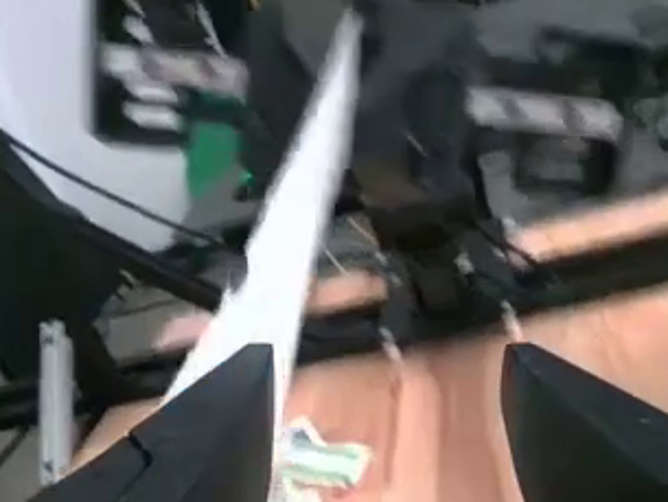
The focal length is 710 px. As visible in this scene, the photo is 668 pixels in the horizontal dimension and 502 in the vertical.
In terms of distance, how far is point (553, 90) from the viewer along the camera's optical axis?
0.789 ft

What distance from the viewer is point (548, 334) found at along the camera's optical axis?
580mm

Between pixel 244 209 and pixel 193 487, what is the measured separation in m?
0.96

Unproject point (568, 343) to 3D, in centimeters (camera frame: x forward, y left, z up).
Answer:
(56.1, -18.6, -7.3)

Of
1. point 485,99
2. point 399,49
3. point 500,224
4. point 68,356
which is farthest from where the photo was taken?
point 500,224

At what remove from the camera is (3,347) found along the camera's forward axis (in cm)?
284.6

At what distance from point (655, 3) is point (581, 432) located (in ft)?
3.23

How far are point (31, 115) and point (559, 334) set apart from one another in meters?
3.14

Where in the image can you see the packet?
(290, 183)

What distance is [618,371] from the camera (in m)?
0.51

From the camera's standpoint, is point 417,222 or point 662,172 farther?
point 662,172

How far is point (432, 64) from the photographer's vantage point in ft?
0.70

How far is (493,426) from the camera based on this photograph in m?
0.50

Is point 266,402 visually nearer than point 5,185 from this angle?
Yes

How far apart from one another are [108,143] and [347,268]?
0.60 m

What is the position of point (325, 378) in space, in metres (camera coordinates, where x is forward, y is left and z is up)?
(0.638, 0.008, -0.114)

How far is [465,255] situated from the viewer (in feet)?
2.19

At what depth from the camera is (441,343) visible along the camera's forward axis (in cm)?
62.5
